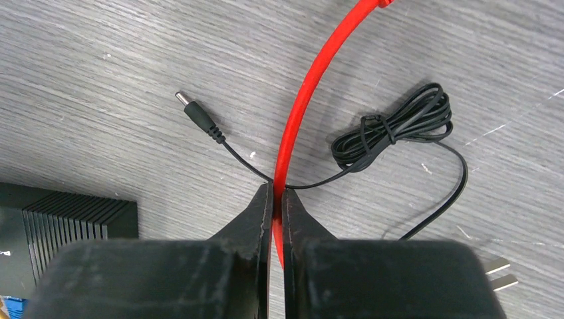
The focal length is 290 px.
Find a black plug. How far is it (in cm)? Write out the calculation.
Location: (194, 111)
Edge pixels: (176, 93), (223, 140)
Size in the image = sqrt((223 - 176)^2 + (140 - 93)^2) = 66 px
Actual size: about 3.6 cm
Depth = focal length * actual size / size in the image = 290 * 3.6 / 66 = 15.8 cm
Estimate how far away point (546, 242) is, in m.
0.165
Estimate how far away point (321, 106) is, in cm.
15.1
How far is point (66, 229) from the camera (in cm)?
15.7
